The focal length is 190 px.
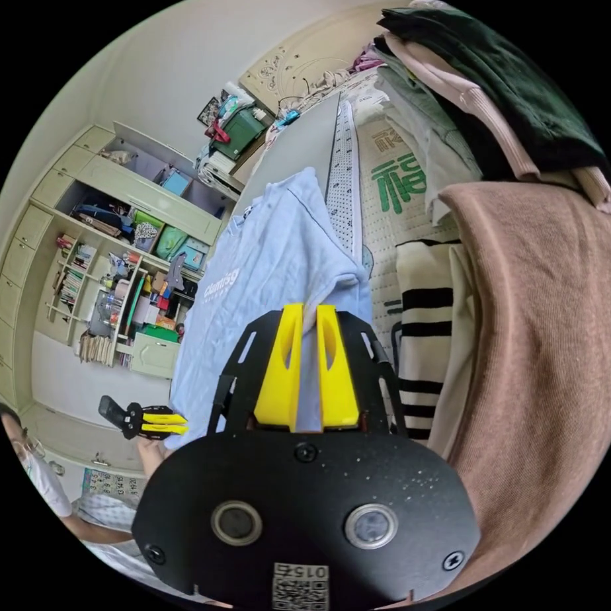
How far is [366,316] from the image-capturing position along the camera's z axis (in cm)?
16.8

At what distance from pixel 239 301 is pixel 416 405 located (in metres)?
0.288

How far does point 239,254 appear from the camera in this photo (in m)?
0.416

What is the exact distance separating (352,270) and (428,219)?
111mm

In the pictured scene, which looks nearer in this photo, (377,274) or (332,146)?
(377,274)

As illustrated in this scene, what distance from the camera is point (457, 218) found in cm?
7.5

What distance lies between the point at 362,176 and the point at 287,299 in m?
0.226

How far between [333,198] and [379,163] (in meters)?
0.096

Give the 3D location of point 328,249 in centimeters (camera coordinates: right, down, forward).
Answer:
(2.3, -5.5, 17.9)

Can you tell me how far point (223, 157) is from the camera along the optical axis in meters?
1.525

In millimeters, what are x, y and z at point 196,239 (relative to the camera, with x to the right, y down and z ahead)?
(-1423, -872, 2105)

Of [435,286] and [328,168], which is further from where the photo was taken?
[328,168]

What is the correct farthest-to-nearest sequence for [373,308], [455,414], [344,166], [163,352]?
[163,352], [344,166], [373,308], [455,414]

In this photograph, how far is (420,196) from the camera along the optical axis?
0.563ft

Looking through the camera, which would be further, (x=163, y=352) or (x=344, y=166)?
(x=163, y=352)

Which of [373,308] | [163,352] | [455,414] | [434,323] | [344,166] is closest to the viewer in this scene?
[455,414]

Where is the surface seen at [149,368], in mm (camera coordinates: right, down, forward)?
(-1777, 712, 1602)

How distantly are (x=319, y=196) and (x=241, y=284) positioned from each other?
200mm

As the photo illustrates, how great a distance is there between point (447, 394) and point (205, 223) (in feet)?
9.210

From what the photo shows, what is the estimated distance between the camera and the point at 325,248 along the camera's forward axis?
18.2 cm

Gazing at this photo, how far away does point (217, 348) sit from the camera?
1.031 ft

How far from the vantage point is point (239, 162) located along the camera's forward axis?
1.509 meters

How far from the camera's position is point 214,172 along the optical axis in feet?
5.079
